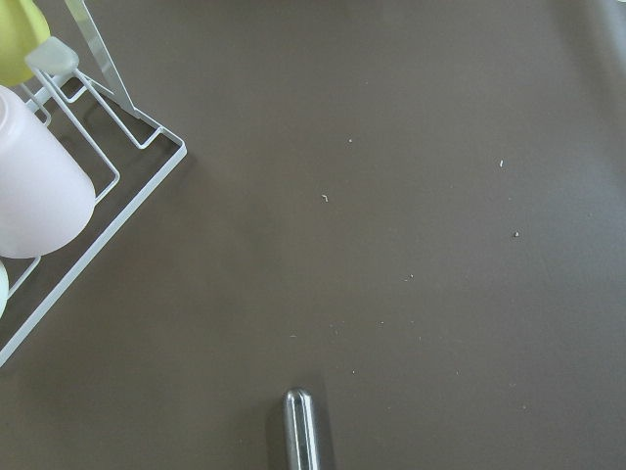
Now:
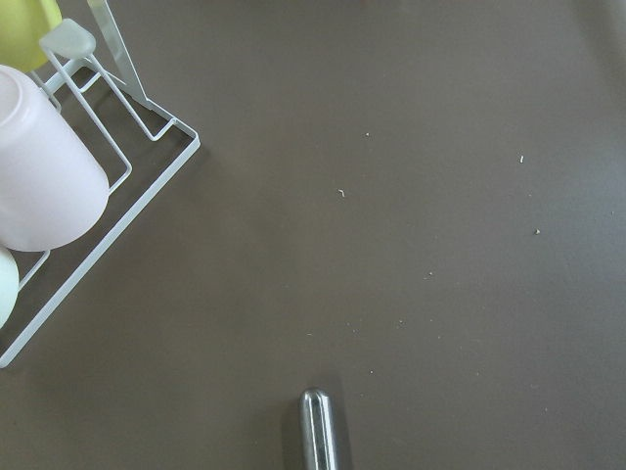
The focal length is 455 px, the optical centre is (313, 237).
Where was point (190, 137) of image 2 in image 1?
[177, 145]
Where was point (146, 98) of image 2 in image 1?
[133, 107]
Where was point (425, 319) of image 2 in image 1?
[406, 320]
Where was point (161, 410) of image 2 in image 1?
[149, 411]
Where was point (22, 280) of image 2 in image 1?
[12, 286]
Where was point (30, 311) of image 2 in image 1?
[22, 315]
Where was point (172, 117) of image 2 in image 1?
[159, 126]
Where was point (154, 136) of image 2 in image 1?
[141, 145]
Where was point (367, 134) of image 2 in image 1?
[350, 140]
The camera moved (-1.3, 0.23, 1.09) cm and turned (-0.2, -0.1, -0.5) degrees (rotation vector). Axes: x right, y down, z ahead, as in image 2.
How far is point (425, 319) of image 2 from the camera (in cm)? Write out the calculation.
In image 1: (406, 320)
Lens distortion: small
Corrected for the turn = (406, 320) rotated by (0.2, 0.1, 0.5) degrees = (406, 319)
Parallax in x = 406 − 425 = -19 px
Pixels from centre = 406 − 313 = 93 px
Depth = (focal length × move right − pixels from centre × move ahead) ÷ parallax = (455 × (-1.3) − 93 × 1.09) ÷ (-19) = (-591.5 − 101.37) ÷ (-19) = -692.87 ÷ (-19) = 36.5 cm
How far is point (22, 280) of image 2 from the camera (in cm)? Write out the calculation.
In image 1: (12, 286)
Lens distortion: small
Corrected for the turn = (12, 286) rotated by (0.2, 0.1, 0.5) degrees = (13, 282)
Parallax in x = 13 − 22 = -9 px, too small to triangulate
Estimated depth ≈ 33.7 cm
